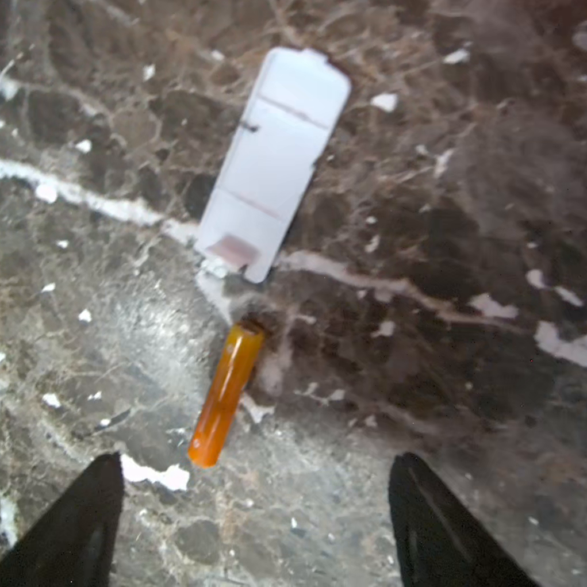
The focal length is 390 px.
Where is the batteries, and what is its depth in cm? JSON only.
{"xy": [227, 395], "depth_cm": 11.7}
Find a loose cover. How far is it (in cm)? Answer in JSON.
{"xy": [273, 165], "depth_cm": 11.2}
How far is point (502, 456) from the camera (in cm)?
10.9
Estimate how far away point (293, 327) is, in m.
0.12
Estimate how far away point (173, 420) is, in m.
0.13
